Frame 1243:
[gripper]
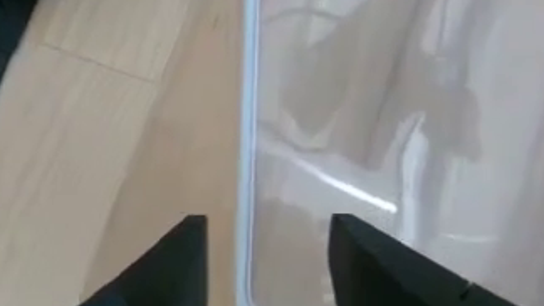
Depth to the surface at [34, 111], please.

15.3cm.

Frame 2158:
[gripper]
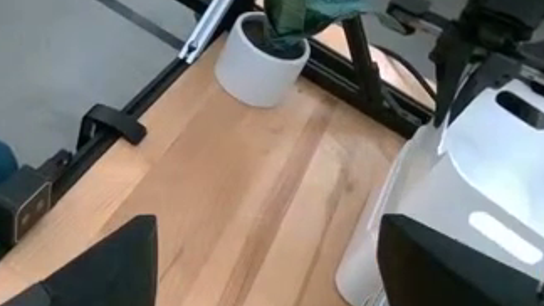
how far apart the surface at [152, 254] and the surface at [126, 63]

184.6cm.

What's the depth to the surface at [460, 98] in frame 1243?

17.3cm.

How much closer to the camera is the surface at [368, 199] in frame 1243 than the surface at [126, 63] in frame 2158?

167.9cm.

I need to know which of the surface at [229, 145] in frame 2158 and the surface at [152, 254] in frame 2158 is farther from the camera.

The surface at [229, 145] in frame 2158.

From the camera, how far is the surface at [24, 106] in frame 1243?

15.3cm.

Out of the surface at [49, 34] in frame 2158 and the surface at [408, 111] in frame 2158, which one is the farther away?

The surface at [49, 34] in frame 2158.

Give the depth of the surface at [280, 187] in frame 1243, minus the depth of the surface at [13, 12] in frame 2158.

-161.7cm.

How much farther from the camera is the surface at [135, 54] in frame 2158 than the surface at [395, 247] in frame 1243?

180.7cm.

